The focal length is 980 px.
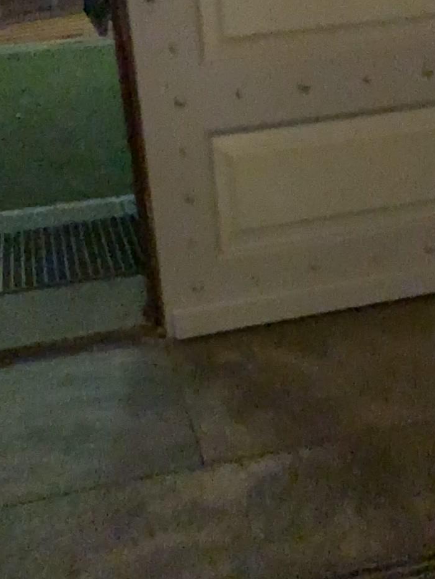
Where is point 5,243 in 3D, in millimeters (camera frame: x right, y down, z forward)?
(-854, -187, 4021)

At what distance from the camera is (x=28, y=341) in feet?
10.4

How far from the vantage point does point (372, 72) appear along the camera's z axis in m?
2.93

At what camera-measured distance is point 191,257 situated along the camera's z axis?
304cm

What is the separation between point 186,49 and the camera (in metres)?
2.79

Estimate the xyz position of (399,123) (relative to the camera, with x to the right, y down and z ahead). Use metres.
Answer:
(0.57, -0.52, 3.01)

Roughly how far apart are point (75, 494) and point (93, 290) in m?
1.23

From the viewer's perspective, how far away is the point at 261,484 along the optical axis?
7.69 feet

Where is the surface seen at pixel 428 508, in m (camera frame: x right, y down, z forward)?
(0.48, 0.49, 2.20)

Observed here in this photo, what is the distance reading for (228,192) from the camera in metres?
3.00

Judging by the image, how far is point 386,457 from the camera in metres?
2.40

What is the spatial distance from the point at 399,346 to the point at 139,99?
3.48 ft

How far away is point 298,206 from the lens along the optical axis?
305cm

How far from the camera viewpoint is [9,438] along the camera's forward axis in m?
2.65

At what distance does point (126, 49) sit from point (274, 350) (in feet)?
3.25
